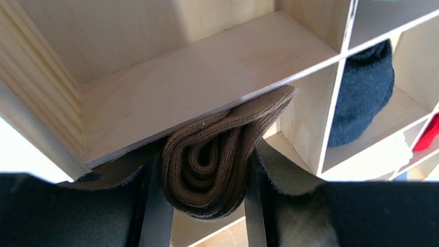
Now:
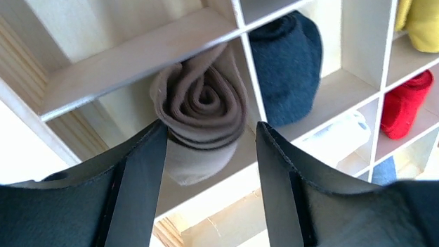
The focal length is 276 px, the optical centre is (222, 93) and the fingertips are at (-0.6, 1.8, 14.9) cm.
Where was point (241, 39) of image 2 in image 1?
[338, 64]
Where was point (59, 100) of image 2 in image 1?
[106, 136]
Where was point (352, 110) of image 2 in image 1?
[403, 130]
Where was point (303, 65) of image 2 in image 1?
[382, 90]
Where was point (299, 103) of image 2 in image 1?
[359, 127]
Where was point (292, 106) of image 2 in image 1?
[351, 129]
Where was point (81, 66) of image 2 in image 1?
[123, 80]
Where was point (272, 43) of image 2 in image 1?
[362, 69]
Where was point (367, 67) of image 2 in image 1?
[425, 87]
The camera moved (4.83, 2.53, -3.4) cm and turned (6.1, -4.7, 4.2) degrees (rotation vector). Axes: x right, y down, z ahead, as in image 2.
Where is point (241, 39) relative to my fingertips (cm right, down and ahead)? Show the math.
Match in image 1: (338, 64)
Lens distortion: small
Without the rotation = (338, 64) rotated by (-6.1, 4.7, -4.2) degrees = (363, 83)
Parallax in x = 363 - 241 = 122 px
Pixels from centre = 363 - 222 = 141 px
Depth = (focal length × move right - pixels from centre × move ahead) / parallax = (276 × 4.83 - 141 × (-3.4)) / 122 = (1333.08 - (-479.4)) / 122 = 1812.48 / 122 = 14.9 cm
Right of the camera = (x - centre x) × depth / focal length = (241 - 222) × 14.9 / 276 = 1.0 cm
Down from the camera = (y - centre y) × depth / focal length = (39 - 93) × 14.9 / 276 = -2.9 cm
From the fingertips = (right, down, depth) - fingertips = (1.0, -2.9, 14.9) - (-0.6, 1.8, 14.9) = (1.6, -4.7, 0.0) cm
If I closed now, would that point be between the fingertips? no
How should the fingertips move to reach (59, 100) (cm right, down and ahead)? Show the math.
Match in image 1: (106, 136)
Lens distortion: small
Without the rotation = (106, 136) rotated by (-6.1, 4.7, -4.2) degrees = (134, 173)
Parallax in x = 134 - 59 = 75 px
Pixels from centre = 134 - 222 = -88 px
Depth = (focal length × move right - pixels from centre × move ahead) / parallax = (276 × 4.83 - (-88) × (-3.4)) / 75 = (1333.08 - 299.2) / 75 = 1033.88 / 75 = 13.8 cm
Right of the camera = (x - centre x) × depth / focal length = (59 - 222) × 13.8 / 276 = -8.2 cm
Down from the camera = (y - centre y) × depth / focal length = (100 - 93) × 13.8 / 276 = 0.4 cm
From the fingertips = (right, down, depth) - fingertips = (-8.2, 0.4, 13.8) - (-0.6, 1.8, 14.9) = (-7.6, -1.4, -1.1) cm
If I closed now, would that point be between the fingertips? no
